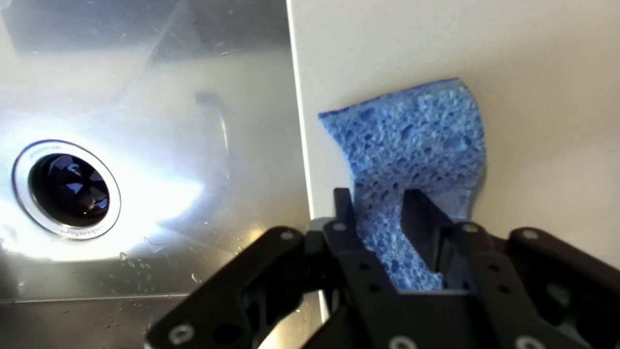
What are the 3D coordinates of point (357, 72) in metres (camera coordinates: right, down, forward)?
(0.021, -0.047, 0.161)

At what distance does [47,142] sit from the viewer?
36.5 centimetres

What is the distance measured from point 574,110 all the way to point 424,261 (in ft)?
0.338

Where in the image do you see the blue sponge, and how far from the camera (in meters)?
[411, 131], 0.158 meters

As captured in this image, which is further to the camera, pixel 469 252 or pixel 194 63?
pixel 194 63

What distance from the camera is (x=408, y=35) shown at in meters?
0.155

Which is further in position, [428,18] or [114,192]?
[114,192]

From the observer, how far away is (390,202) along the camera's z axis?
0.170 metres

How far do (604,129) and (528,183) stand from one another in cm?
4.1

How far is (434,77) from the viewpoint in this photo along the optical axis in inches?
6.35

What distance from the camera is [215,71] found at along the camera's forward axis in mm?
330

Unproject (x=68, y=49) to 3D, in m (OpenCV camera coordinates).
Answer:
(-0.225, -0.117, 0.328)

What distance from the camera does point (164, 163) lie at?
0.367m

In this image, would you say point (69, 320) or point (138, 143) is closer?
point (138, 143)

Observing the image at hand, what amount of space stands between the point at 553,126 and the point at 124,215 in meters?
0.397

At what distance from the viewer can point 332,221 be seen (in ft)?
0.428

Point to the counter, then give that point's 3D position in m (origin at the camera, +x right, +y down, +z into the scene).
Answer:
[557, 121], at (0.115, -0.025, 0.167)

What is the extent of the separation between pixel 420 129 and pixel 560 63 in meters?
0.069

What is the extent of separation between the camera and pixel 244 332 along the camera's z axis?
8.3 centimetres
